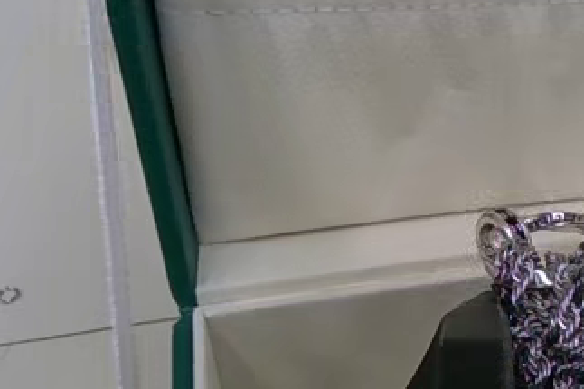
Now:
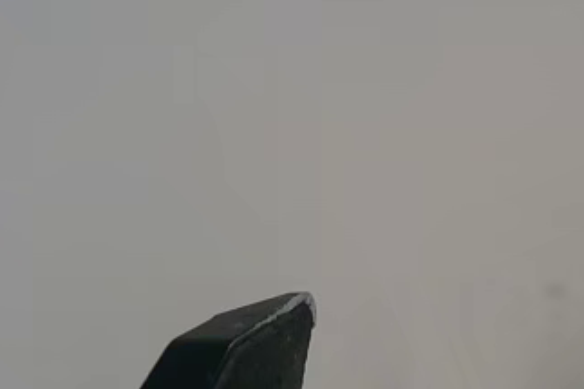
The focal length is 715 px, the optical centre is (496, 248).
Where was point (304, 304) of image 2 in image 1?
on the gripper
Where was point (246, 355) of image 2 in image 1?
on the gripper
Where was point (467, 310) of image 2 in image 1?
out of view
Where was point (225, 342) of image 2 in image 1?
on the gripper
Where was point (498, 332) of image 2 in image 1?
out of view
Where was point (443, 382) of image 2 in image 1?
out of view
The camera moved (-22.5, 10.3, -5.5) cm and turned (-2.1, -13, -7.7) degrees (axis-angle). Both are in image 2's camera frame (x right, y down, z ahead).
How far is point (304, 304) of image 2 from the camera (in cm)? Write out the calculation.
In image 1: it moves with the camera, so can't triangulate
Estimated depth ≈ 9.9 cm
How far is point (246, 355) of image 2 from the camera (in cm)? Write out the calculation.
In image 1: it moves with the camera, so can't triangulate
Estimated depth ≈ 7.6 cm
